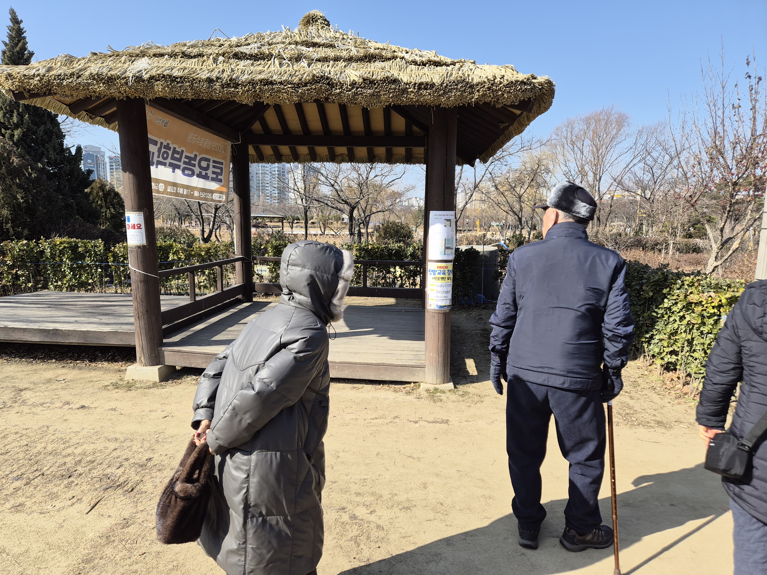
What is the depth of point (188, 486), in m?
1.742
